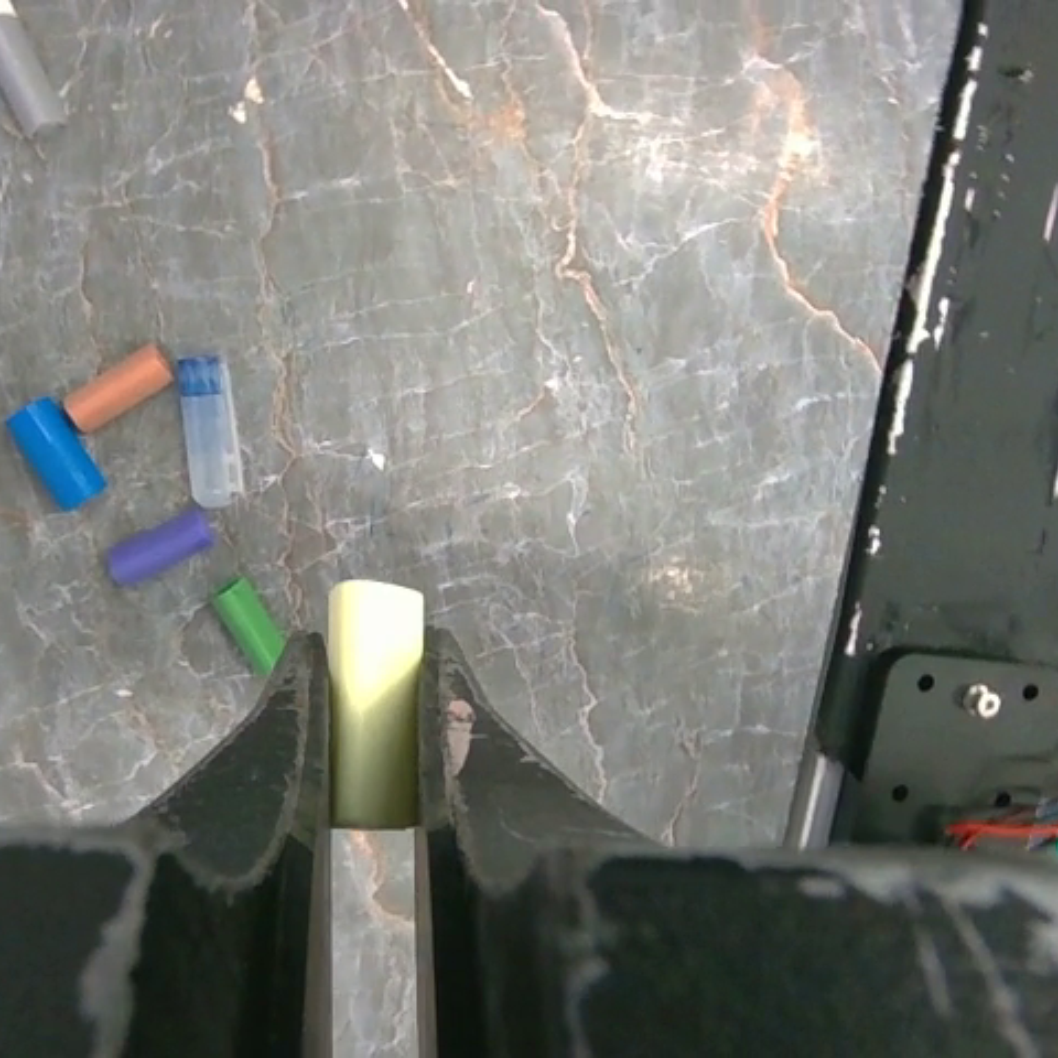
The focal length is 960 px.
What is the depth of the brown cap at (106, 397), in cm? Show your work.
Physical span: about 3.2 cm
Edges: (71, 421), (166, 357)
Span in the image = sqrt((166 - 71)^2 + (421 - 357)^2) = 115 px
Distance = focal length * physical span / span in the image = 960 * 3.2 / 115 = 26.7 cm
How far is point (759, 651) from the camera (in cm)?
32.0
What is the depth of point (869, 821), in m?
0.329
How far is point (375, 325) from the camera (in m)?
0.284
